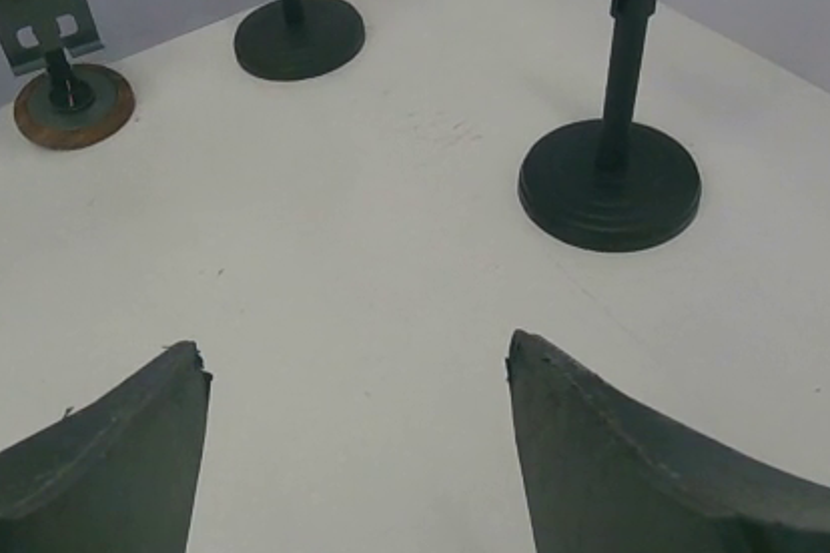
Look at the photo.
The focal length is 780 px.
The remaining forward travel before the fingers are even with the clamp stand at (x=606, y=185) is 266mm.
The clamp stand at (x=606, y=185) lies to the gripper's right.
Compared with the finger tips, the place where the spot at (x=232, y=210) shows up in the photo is higher.
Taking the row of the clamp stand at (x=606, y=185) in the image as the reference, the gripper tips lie below it.
